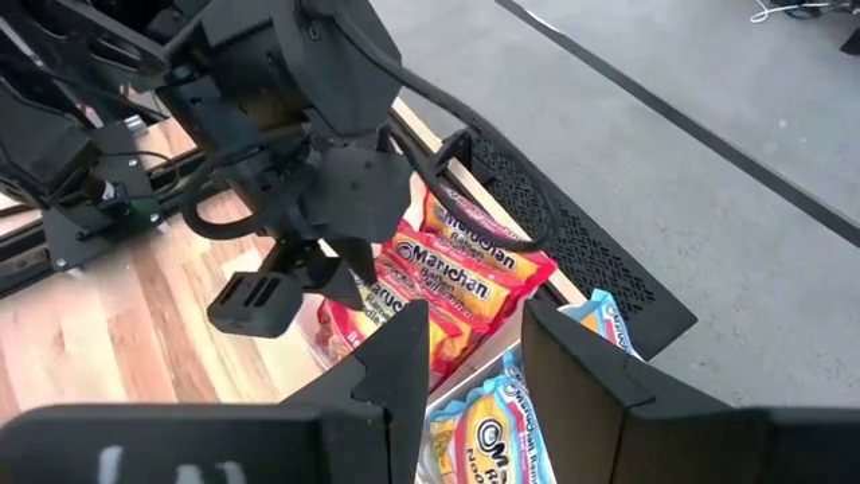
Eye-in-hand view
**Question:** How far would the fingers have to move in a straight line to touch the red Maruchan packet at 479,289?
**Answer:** 27.3 cm.

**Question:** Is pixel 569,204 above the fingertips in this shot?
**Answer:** Yes.

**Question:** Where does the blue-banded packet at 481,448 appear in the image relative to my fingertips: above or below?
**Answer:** Below.

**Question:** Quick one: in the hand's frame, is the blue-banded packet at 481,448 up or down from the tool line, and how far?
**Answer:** Down 16.6 cm.

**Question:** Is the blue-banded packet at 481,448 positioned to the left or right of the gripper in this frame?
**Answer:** Right.

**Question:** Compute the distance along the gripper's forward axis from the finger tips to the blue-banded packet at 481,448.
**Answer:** 11.9 cm.

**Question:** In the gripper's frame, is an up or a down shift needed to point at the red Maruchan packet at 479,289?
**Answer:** Down.

